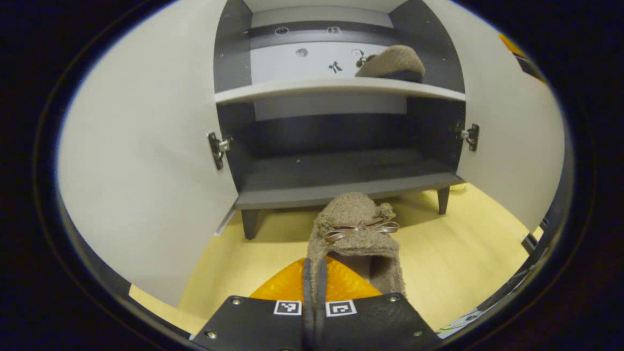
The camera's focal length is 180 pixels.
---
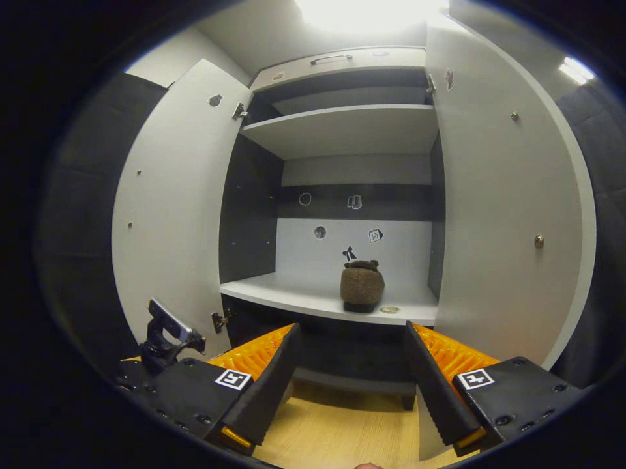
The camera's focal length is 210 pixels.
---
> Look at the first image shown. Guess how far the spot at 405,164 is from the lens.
39.1cm
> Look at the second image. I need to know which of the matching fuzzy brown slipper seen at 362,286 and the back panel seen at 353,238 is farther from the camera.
the back panel
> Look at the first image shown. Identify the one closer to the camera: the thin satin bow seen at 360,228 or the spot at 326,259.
the spot at 326,259
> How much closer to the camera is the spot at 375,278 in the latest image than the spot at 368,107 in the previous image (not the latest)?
12.3cm
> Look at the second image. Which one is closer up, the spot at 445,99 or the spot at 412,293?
the spot at 445,99
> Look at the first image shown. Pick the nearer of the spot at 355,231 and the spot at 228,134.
the spot at 355,231
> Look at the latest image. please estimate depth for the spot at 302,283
58.5cm
